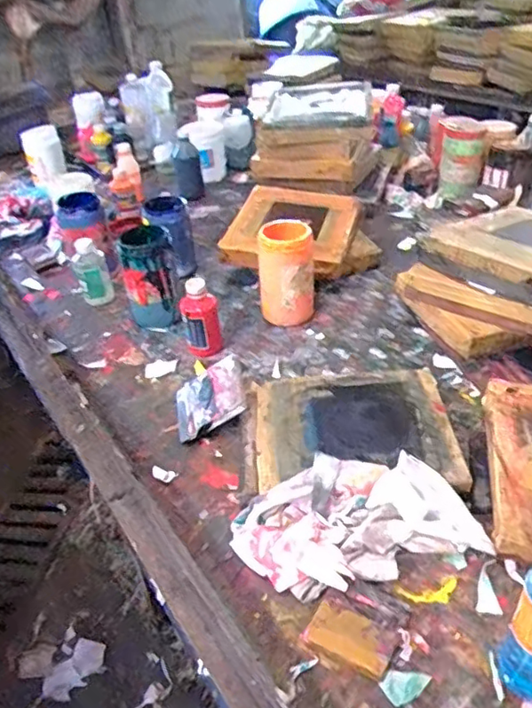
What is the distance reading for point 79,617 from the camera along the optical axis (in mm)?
1645

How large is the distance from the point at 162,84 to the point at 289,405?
1.579 m

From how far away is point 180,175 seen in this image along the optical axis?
1687 mm

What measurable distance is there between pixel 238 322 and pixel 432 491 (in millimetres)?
527

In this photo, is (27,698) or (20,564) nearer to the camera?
(27,698)

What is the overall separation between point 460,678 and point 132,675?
123.1 centimetres

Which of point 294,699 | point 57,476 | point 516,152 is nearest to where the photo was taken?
point 294,699

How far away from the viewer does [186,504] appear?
77.4 centimetres

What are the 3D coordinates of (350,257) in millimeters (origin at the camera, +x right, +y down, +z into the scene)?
(179, -203, 1259)

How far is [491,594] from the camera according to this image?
0.628 m

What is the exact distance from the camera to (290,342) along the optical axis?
105.0cm

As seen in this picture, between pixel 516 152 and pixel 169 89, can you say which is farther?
pixel 169 89

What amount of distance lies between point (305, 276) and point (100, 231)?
19.87 inches

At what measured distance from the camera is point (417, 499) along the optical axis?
0.683 m

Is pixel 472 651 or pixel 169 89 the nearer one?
pixel 472 651

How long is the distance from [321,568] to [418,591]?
11.0 cm

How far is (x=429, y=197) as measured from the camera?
1495 millimetres

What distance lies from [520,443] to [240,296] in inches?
26.37

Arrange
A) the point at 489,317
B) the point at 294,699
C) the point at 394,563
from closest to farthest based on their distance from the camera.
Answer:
the point at 294,699 → the point at 394,563 → the point at 489,317

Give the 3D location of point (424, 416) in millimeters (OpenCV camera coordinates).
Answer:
(219, 87, 806)

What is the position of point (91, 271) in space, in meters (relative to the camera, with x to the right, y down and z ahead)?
(-0.359, -0.168, 1.224)

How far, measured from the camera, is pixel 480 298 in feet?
3.138

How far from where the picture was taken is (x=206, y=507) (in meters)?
0.763
